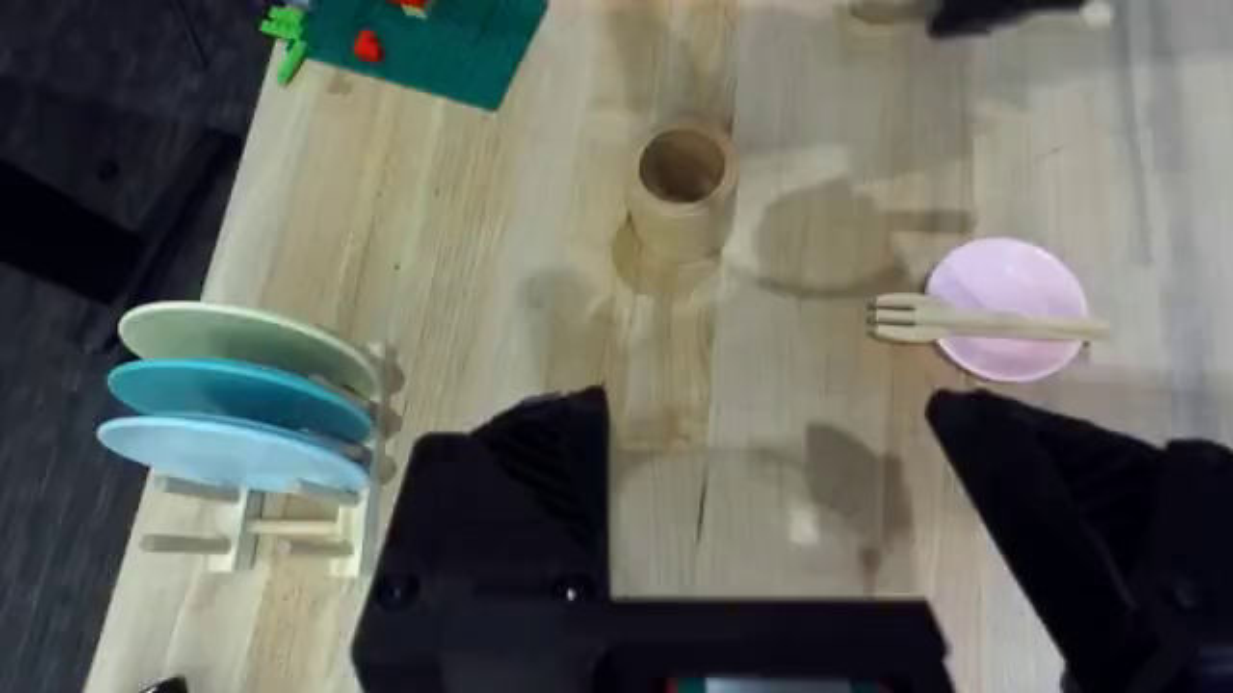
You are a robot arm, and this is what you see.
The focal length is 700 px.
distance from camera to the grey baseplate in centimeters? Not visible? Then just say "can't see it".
can't see it
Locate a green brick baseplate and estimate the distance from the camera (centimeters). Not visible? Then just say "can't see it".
415,41, 46.5 centimeters
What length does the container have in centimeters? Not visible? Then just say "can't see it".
about 7.5 centimeters
